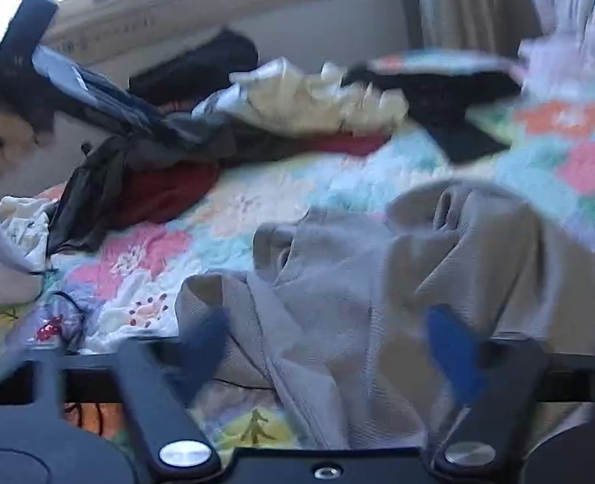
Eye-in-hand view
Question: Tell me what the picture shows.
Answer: A robot gripper is in front of rumpled clothes or fabric scattered over a bright floral quilt.

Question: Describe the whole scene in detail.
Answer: Several crumpled pieces of clothing or fabric lie on a colourful floral quilt, with a large grey-beige one in front and black, cream, dark grey and dark red ones farther back. A dark gripper with blue fingertips reaches in from the bottom edge. A pale wall and hanging fabric are visible in the background, and a blurry dark object is at the upper left.

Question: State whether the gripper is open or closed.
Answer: The gripper is open.

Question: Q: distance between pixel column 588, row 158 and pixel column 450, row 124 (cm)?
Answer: Roughly 23.7cm

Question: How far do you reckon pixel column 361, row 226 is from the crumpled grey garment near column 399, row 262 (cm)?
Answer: Roughly 12.6cm

